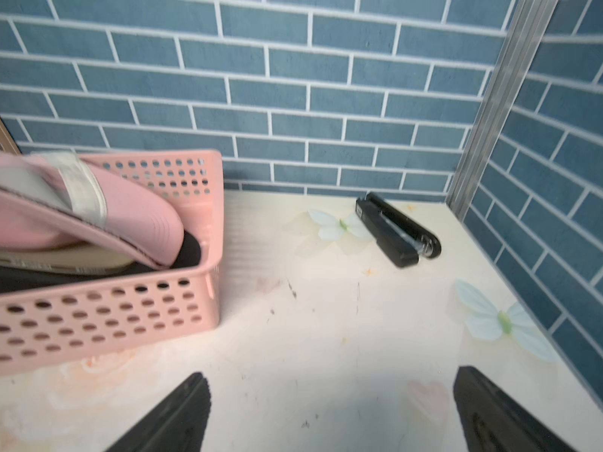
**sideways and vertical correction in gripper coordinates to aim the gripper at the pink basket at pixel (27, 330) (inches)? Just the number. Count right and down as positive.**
[-8.8, 2.2]

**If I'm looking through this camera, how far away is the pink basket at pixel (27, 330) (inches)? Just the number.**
7.4

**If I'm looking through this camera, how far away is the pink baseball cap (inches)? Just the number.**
11.3

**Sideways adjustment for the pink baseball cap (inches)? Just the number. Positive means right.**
-9.7

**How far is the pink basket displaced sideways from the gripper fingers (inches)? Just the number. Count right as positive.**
-8.8

